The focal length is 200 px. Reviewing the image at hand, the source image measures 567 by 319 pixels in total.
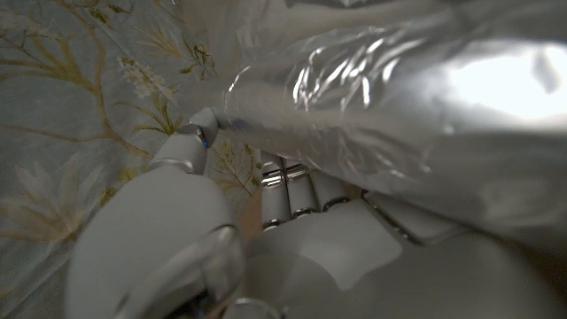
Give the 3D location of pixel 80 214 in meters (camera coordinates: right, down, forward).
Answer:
(-0.277, 0.065, 0.274)

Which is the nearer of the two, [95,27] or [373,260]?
[373,260]

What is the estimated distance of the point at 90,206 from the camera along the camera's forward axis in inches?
11.20

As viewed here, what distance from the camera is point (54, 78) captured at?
0.298m

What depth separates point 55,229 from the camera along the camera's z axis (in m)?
0.255

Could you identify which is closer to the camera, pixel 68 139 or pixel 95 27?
pixel 68 139

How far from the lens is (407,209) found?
0.211ft

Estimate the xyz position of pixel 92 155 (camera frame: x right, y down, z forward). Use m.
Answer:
(-0.285, -0.012, 0.301)

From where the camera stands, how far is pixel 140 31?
0.429 meters

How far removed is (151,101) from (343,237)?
45.0cm

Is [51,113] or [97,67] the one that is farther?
[97,67]

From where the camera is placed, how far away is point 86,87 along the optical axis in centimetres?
32.3

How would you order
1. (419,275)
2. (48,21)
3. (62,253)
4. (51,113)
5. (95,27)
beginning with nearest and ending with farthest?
(419,275)
(62,253)
(51,113)
(48,21)
(95,27)

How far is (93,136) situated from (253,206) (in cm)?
29.4

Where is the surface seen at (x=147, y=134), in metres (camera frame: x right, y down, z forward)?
(-0.245, -0.051, 0.367)

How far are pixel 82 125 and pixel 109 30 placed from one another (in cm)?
20.0

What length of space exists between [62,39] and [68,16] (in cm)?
5.1

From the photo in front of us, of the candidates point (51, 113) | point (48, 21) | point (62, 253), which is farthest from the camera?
point (48, 21)

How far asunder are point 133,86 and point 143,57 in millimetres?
76

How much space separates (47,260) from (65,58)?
27.9cm

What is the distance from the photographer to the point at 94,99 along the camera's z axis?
32.5cm

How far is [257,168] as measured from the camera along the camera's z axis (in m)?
0.534

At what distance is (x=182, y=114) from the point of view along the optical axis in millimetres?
429
